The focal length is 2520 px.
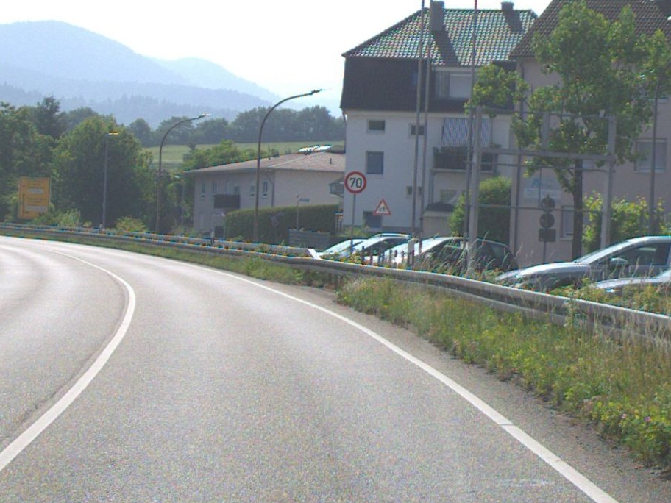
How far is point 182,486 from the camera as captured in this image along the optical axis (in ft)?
48.3

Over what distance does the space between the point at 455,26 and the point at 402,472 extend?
49.4 metres

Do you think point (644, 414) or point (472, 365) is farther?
point (472, 365)

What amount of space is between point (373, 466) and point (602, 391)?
4.57m

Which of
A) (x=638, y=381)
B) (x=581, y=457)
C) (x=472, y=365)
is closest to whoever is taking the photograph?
(x=581, y=457)

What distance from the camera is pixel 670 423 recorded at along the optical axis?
15531 millimetres

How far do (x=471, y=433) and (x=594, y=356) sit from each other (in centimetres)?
373

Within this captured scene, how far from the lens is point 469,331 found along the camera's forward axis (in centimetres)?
3139

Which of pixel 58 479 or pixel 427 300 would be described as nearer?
pixel 58 479

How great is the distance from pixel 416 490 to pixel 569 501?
950mm

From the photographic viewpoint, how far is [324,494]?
14.3 metres

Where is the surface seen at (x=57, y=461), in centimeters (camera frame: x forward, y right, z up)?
(1608, -177, -133)

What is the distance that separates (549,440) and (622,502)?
160 inches

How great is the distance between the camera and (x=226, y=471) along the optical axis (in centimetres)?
1564

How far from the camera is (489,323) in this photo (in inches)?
1254

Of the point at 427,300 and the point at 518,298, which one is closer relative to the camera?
the point at 518,298

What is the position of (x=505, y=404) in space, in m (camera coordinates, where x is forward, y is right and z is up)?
(21.52, 1.46, -1.30)

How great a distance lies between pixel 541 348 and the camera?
2528 cm

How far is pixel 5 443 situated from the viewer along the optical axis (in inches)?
680

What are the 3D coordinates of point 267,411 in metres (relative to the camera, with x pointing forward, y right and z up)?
(20.64, -0.56, -1.30)

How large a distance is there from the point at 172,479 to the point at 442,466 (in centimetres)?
191

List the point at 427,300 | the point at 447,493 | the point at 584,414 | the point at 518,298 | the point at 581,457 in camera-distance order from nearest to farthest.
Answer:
the point at 447,493 → the point at 581,457 → the point at 584,414 → the point at 518,298 → the point at 427,300

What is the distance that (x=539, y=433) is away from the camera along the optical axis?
18721 mm
